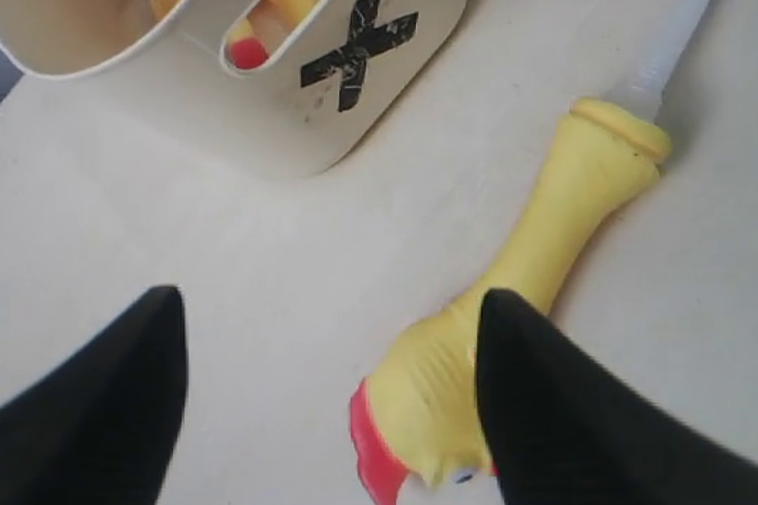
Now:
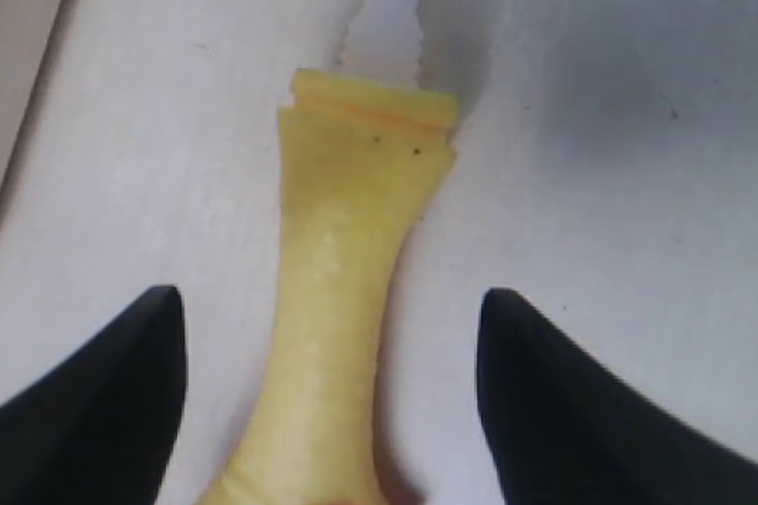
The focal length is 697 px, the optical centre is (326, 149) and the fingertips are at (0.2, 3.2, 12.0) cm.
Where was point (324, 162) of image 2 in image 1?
[577, 144]
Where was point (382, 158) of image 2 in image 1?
[614, 150]
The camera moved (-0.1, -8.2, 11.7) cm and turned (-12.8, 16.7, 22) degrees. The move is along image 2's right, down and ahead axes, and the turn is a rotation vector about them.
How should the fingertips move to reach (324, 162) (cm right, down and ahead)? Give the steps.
Match in image 1: (577, 144)
Lens distortion: small
Without the rotation = (577, 144) rotated by (12.8, -16.7, -22) degrees = (324, -62)
Parallax in y = -62 - 162 = -224 px
Pixels from centre = -62 - 149 = -211 px
Depth = (focal length * move down - pixels from centre * move ahead) / parallax = (697 * (-8.2) - (-211) * 11.7) / (-224) = (-5715.4 - (-2468.7)) / (-224) = -3246.7 / (-224) = 14.5 cm
Right of the camera = (x - centre x) * depth / focal length = (324 - 326) * 14.5 / 697 = 0.0 cm
Down from the camera = (y - centre y) * depth / focal length = (162 - 149) * 14.5 / 697 = 0.3 cm
Offset = (right, down, depth) - fingertips = (0.0, 0.3, 14.5) - (0.2, 3.2, 12.0) = (-0.2, -2.9, 2.5) cm
Is that point where the fingertips would close? no
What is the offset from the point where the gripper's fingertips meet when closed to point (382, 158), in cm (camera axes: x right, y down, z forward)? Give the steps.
Match in image 1: (614, 150)
Lens distortion: small
Without the rotation = (614, 150) rotated by (12.8, -16.7, -22) degrees = (358, -68)
Parallax in y = -68 - 158 = -226 px
Pixels from centre = -68 - 149 = -217 px
Depth = (focal length * move down - pixels from centre * move ahead) / parallax = (697 * (-8.2) - (-217) * 11.7) / (-226) = (-5715.4 - (-2538.9)) / (-226) = -3176.5 / (-226) = 14.1 cm
Right of the camera = (x - centre x) * depth / focal length = (382 - 326) * 14.1 / 697 = 1.1 cm
Down from the camera = (y - centre y) * depth / focal length = (158 - 149) * 14.1 / 697 = 0.2 cm
Offset = (right, down, depth) - fingertips = (1.1, 0.2, 14.1) - (0.2, 3.2, 12.0) = (0.9, -3.0, 2.1) cm
Is that point where the fingertips would close? no
